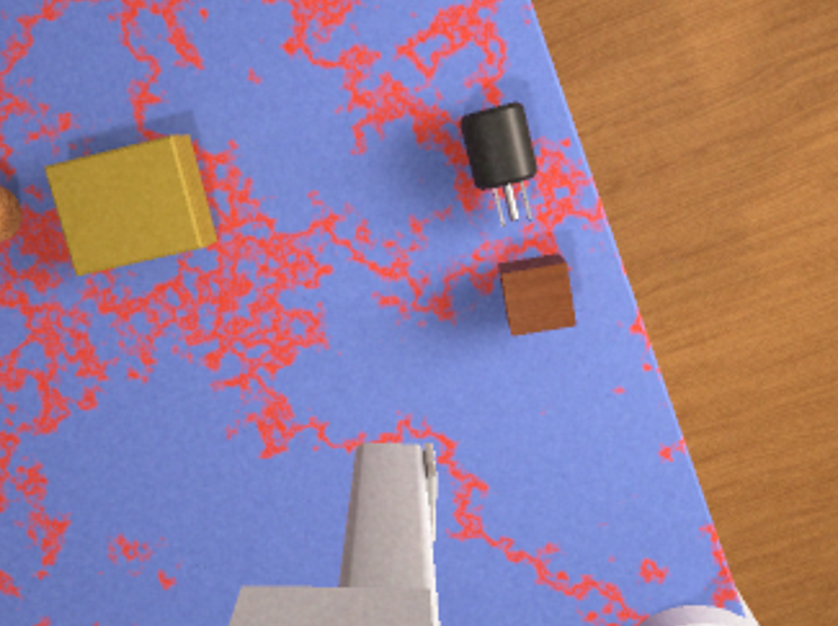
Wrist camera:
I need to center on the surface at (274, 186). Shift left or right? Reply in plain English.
Looks like left.
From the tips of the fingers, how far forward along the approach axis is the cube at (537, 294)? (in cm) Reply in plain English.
The cube at (537, 294): 24.9 centimetres.
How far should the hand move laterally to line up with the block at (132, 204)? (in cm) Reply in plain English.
Just about 17.3 centimetres to the left.
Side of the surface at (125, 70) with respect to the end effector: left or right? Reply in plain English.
For the surface at (125, 70), it's left.
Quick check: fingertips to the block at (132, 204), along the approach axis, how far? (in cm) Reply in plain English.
Still 26.2 centimetres.
